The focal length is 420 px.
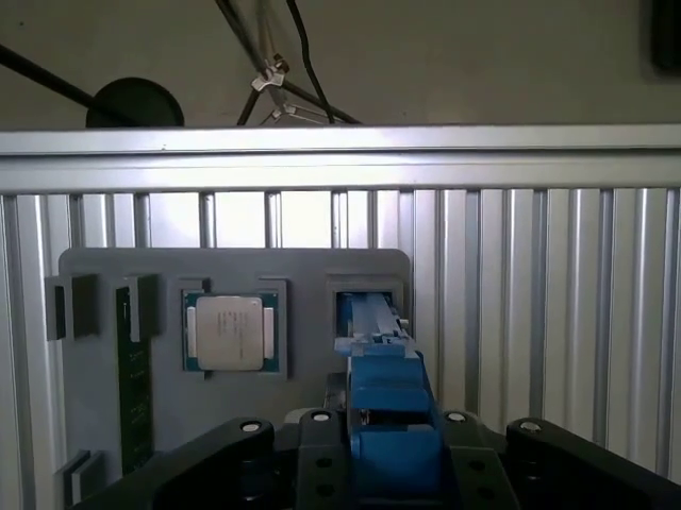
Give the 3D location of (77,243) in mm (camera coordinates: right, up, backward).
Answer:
(-160, 10, -254)

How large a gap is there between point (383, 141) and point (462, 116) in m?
0.873

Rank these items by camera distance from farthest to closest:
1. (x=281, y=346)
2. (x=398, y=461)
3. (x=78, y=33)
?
1. (x=78, y=33)
2. (x=281, y=346)
3. (x=398, y=461)

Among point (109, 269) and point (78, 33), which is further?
point (78, 33)

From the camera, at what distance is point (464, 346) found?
253 millimetres

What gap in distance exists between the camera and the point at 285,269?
9.55 inches

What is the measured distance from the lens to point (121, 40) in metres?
1.008

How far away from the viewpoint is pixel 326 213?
0.252 metres

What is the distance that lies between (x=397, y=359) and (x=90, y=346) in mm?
197

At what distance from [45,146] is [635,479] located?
308 mm

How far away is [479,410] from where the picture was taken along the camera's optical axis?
0.830 feet

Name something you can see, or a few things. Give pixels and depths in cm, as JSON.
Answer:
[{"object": "disk", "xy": [387, 409], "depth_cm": 11.1}, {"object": "memory stick", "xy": [132, 372], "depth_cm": 23.2}, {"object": "processor chip", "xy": [230, 332], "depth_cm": 23.2}]

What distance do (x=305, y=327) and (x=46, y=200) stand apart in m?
0.174

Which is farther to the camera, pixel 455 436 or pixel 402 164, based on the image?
pixel 402 164

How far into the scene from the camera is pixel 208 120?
3.313 feet

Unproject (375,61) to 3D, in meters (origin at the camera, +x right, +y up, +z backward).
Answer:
(0.086, 0.490, -1.026)

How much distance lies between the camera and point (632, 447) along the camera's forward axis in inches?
10.00

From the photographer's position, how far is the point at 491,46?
1.031 meters
